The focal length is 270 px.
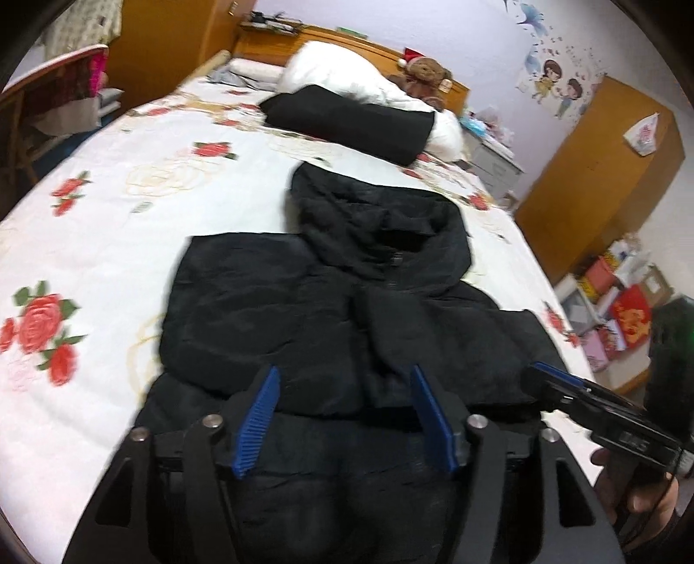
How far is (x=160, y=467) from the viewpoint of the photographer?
58mm

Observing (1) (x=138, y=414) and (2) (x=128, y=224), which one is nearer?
(1) (x=138, y=414)

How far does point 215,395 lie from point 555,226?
7.509 feet

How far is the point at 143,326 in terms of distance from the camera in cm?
21.6

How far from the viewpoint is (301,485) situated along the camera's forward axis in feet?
0.490

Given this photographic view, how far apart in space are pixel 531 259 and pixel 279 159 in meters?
0.812

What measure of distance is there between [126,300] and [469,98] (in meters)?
1.966

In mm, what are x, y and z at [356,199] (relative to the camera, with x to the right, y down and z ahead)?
(23, -166, 427)

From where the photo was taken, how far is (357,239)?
13.01 inches

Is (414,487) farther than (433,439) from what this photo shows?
Yes

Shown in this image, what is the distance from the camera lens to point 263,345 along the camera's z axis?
0.656 feet

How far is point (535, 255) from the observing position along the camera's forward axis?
170.6cm

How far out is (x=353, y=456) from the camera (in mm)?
180

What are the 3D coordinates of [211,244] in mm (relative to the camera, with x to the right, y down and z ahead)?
(-129, -53, 236)

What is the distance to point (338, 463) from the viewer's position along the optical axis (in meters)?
0.172

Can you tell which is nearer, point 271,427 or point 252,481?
point 252,481

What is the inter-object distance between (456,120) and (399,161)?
68.9 cm

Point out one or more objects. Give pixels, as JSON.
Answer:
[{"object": "red boxes", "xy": [631, 319]}, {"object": "wall stickers", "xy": [556, 85]}, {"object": "white bag", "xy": [642, 132]}]
